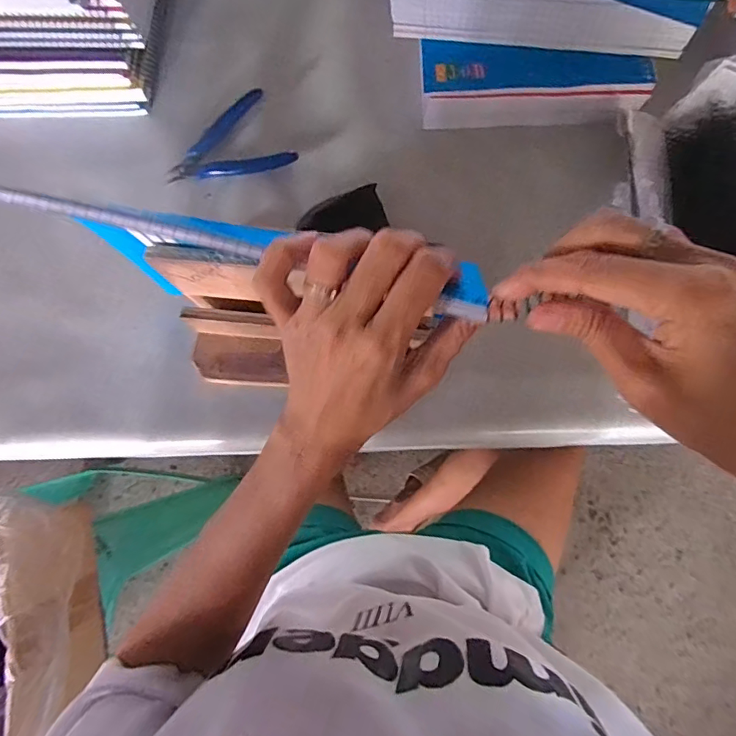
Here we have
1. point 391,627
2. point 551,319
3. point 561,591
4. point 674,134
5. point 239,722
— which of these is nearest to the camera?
point 551,319

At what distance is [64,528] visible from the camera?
56.8 cm

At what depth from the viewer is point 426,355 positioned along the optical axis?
24.8 centimetres

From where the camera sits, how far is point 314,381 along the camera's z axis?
0.830ft

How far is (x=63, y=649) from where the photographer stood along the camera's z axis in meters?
0.517

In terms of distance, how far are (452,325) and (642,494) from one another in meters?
1.129

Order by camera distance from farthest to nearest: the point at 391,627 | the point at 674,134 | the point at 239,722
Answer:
1. the point at 674,134
2. the point at 391,627
3. the point at 239,722

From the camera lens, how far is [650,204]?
378 millimetres

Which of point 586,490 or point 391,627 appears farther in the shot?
point 586,490

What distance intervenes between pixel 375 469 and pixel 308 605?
0.792m

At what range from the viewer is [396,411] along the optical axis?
26.3 centimetres

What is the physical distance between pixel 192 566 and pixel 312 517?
0.911 feet

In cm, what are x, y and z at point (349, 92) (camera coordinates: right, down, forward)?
(-1.8, -26.7, 44.4)

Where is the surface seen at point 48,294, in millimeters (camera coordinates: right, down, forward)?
(-288, -68, 434)

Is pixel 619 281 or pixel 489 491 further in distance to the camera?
pixel 489 491

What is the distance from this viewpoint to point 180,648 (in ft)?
1.054

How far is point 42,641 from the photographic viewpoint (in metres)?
0.490

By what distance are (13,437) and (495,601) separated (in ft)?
1.453

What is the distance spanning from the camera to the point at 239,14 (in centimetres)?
47.5

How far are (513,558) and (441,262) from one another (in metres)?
0.455

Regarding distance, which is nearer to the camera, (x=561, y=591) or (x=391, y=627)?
(x=391, y=627)

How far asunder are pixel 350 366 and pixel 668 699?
1.236 meters

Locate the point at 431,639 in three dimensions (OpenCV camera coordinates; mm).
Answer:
(39, 164, 305)
